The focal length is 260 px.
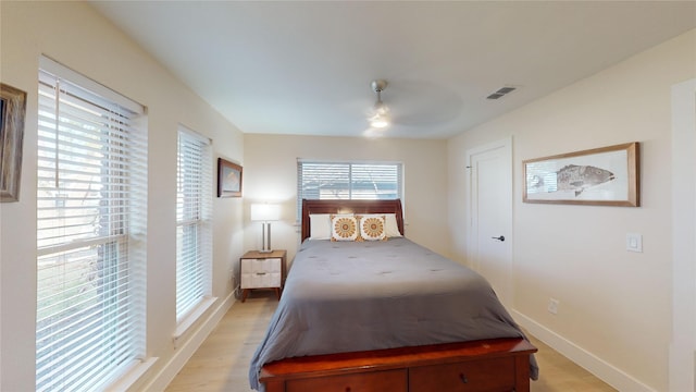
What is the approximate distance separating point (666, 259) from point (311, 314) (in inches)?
87.4

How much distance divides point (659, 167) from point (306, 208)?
3.44 metres

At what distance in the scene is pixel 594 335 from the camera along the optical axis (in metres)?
1.99

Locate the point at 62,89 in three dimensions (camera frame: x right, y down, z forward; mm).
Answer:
(-1352, -502, 1216)

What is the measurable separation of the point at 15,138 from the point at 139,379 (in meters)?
1.48

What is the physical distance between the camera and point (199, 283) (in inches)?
104

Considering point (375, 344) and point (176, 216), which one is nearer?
point (375, 344)

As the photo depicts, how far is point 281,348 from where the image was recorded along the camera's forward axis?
149cm

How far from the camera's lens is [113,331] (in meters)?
1.55

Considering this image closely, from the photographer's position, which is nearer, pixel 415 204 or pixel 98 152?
pixel 98 152

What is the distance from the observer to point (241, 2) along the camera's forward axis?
1.27m

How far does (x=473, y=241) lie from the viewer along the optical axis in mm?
3574

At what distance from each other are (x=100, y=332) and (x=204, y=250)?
1.28m

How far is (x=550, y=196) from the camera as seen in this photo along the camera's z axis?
2.34m

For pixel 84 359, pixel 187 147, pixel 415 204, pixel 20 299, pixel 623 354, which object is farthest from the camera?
pixel 415 204

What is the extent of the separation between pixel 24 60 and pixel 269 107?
184 cm

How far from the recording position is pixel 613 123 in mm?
1876

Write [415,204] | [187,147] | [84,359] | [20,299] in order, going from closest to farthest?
[20,299] < [84,359] < [187,147] < [415,204]

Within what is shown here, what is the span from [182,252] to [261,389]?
1.49 m

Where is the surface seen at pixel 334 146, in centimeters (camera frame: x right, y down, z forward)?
(-21, -78, 404)

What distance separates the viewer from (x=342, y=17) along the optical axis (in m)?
1.37

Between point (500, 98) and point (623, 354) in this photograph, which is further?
point (500, 98)

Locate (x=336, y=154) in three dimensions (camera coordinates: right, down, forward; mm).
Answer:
(-180, -660, 4047)
